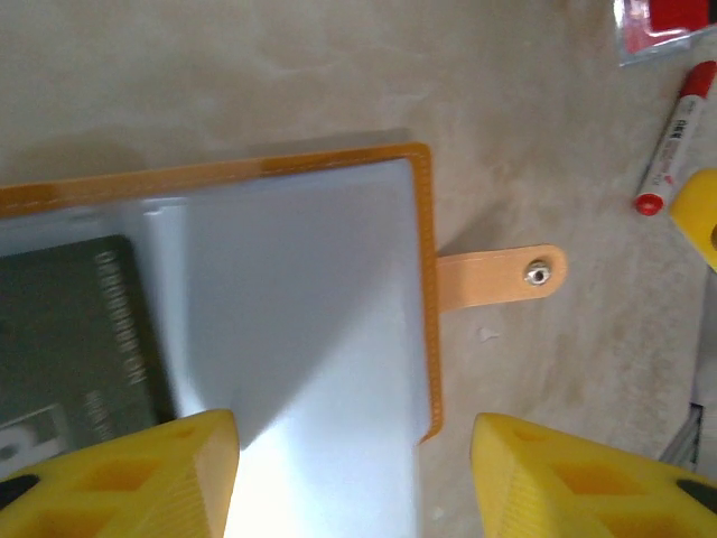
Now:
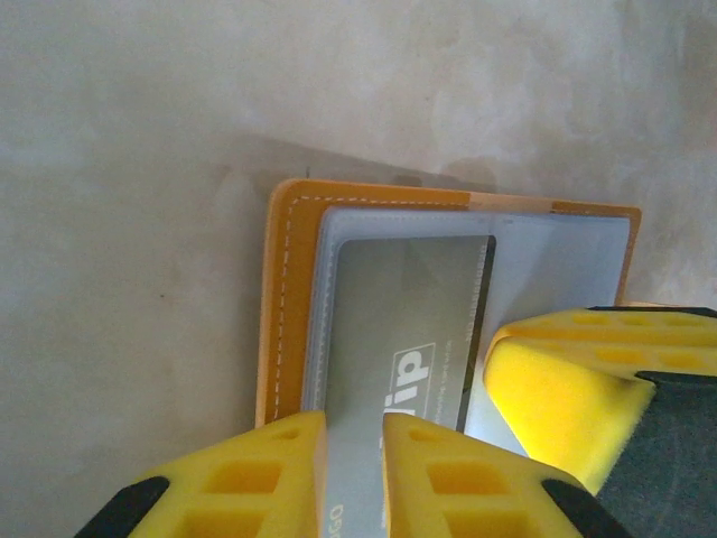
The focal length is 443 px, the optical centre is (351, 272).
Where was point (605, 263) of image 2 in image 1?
[378, 225]
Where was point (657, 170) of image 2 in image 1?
[459, 93]
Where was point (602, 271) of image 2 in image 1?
[375, 235]
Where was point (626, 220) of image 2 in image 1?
[404, 161]
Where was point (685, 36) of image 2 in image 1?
out of view
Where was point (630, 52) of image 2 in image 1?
out of view
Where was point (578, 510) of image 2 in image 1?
on the gripper
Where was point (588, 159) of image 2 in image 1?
[326, 97]
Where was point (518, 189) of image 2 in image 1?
[196, 160]
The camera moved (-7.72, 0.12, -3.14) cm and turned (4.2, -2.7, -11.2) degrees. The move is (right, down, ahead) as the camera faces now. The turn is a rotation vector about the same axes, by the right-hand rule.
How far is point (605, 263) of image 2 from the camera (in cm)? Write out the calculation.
In image 1: (378, 225)
Lens distortion: small
With the camera's turn undone = (378, 225) rotated by (-4.2, 2.7, 11.2) degrees = (404, 265)
Shift in x = 404 - 605 = -201 px
Pixels from centre = 404 - 351 = 53 px
Depth = (focal length * move right - pixels from centre * move ahead) / shift = (443 * (-7.72) - 53 * (-3.14)) / (-201) = (-3419.96 - (-166.42)) / (-201) = -3253.54 / (-201) = 16.2 cm
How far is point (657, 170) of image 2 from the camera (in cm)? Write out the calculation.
In image 1: (459, 93)
Lens distortion: small
With the camera's turn undone = (459, 93) rotated by (-4.2, 2.7, 11.2) degrees = (508, 153)
Shift in x = 508 - 657 = -149 px
Pixels from centre = 508 - 351 = 157 px
Depth = (focal length * move right - pixels from centre * move ahead) / shift = (443 * (-7.72) - 157 * (-3.14)) / (-149) = (-3419.96 - (-492.98)) / (-149) = -2926.98 / (-149) = 19.6 cm
